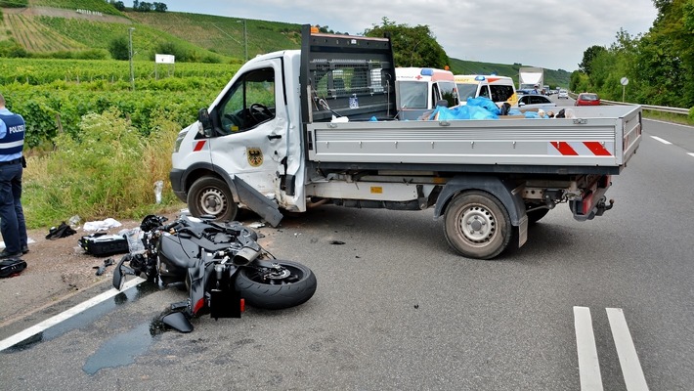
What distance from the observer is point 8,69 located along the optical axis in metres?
60.9

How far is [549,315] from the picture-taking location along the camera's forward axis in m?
5.14

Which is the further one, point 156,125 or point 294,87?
point 156,125

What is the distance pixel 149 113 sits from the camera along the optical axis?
21.3 metres

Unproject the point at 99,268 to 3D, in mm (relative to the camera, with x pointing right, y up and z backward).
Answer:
(-2634, -774, -6695)

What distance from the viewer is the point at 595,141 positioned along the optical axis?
5949 mm

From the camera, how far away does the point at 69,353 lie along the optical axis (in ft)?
14.8

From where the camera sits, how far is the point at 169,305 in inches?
218

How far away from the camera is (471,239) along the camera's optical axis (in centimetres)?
689

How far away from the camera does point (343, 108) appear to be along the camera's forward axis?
28.2 ft

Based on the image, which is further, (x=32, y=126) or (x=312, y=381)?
(x=32, y=126)

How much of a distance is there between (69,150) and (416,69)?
28.8 feet

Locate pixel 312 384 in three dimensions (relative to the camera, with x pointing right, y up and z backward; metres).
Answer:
(-0.22, -1.20, -3.99)

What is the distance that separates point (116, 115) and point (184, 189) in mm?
5065

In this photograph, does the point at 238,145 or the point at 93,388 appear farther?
the point at 238,145

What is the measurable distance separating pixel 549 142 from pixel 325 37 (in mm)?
3373

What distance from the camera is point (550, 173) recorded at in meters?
6.29

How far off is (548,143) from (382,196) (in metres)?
2.22

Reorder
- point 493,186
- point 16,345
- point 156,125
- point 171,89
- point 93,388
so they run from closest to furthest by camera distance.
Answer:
point 93,388 → point 16,345 → point 493,186 → point 156,125 → point 171,89

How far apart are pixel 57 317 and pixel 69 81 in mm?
65123

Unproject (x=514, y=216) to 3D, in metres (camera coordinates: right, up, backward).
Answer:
(1.75, -0.22, -6.58)

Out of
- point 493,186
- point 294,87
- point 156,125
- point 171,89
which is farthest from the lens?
point 171,89

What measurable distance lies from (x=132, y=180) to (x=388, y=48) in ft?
15.1
